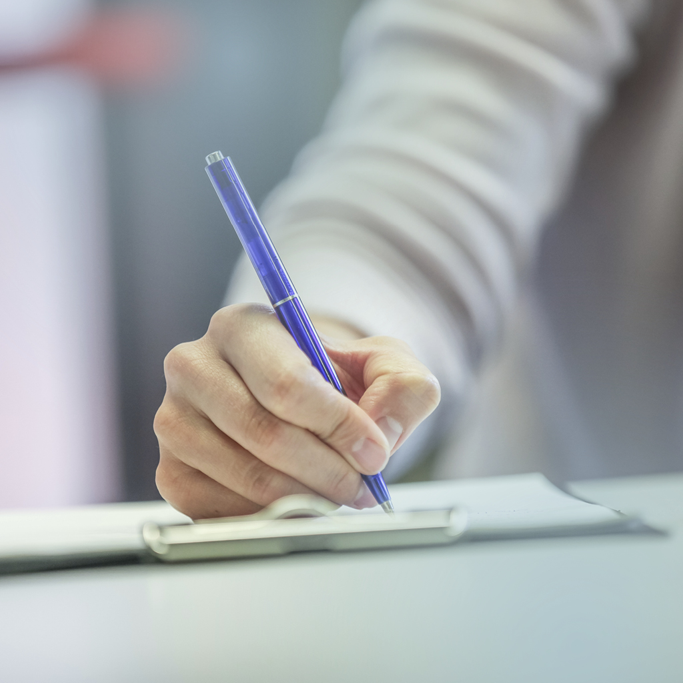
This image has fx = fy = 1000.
**What is the true length of the blue ballpoint pen, not its size in pixels, in inches?**
5.1 in

**How wide do my fingers need to spread to hold the blue ballpoint pen, in inches?**
0.3 in

